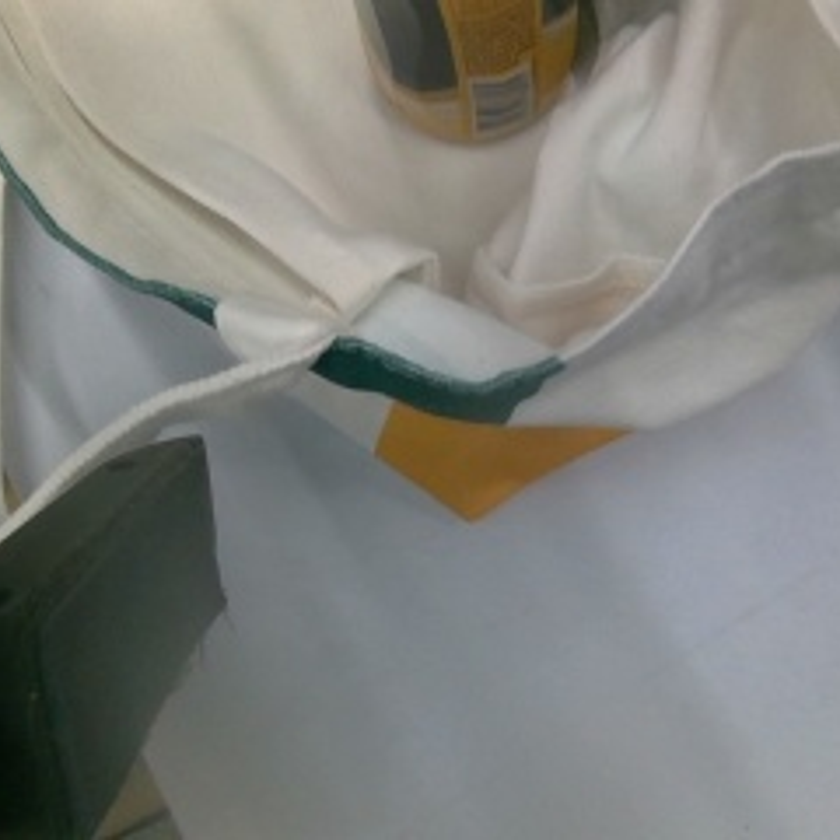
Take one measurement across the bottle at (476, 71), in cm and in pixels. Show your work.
Actual span ≈ 5.2 cm
Edge pixels: (376, 71), (568, 71)
Span in the image = 568 − 376 = 192 px
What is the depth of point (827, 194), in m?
0.14
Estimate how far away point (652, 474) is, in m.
0.23
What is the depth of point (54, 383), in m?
0.23
